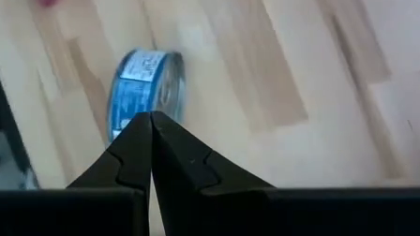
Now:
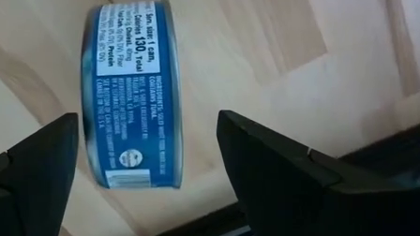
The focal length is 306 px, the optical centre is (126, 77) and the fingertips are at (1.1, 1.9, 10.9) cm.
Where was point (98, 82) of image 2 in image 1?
[121, 80]
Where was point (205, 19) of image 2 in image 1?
[216, 78]
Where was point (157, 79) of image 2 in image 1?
[149, 84]
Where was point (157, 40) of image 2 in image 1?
[156, 67]
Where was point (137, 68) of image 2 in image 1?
[141, 77]
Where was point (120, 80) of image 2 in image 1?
[131, 81]
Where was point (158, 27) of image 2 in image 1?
[160, 62]
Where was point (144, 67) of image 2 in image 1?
[145, 78]
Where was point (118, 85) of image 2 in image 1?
[129, 84]
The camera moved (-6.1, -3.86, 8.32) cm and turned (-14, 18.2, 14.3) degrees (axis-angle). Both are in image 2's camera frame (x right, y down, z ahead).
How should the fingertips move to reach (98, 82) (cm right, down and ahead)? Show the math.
Same point in image 1: (121, 80)
Lens distortion: small
Corrected for the turn = (121, 80) rotated by (14, -18.2, -14.3) degrees = (10, 16)
Disparity in x = 10 - 98 = -88 px
Pixels from centre = 10 - 126 = -116 px
Depth = (focal length * move right - pixels from centre * move ahead) / disparity = (306 * (-6.1) - (-116) * 8.32) / (-88) = (-1866.6 - (-965.12)) / (-88) = -901.48 / (-88) = 10.2 cm
Right of the camera = (x - centre x) * depth / focal length = (98 - 126) * 10.2 / 306 = -0.9 cm
Down from the camera = (y - centre y) * depth / focal length = (82 - 77) * 10.2 / 306 = 0.2 cm
From the fingertips = (right, down, depth) - fingertips = (-0.9, 0.2, 10.2) - (1.1, 1.9, 10.9) = (-2.0, -1.7, -0.7) cm
Between the fingers? maybe
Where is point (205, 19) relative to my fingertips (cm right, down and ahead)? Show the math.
Same point in image 1: (216, 78)
Lens distortion: small
Corrected for the turn = (216, 78) rotated by (14, -18.2, -14.3) degrees = (106, -7)
Disparity in x = 106 - 205 = -99 px
Pixels from centre = 106 - 126 = -20 px
Depth = (focal length * move right - pixels from centre * move ahead) / disparity = (306 * (-6.1) - (-20) * 8.32) / (-99) = (-1866.6 - (-166.4)) / (-99) = -1700.2 / (-99) = 17.2 cm
Right of the camera = (x - centre x) * depth / focal length = (205 - 126) * 17.2 / 306 = 4.4 cm
Down from the camera = (y - centre y) * depth / focal length = (19 - 77) * 17.2 / 306 = -3.3 cm
From the fingertips = (right, down, depth) - fingertips = (4.4, -3.3, 17.2) - (1.1, 1.9, 10.9) = (3.3, -5.2, 6.3) cm
Between the fingers? no
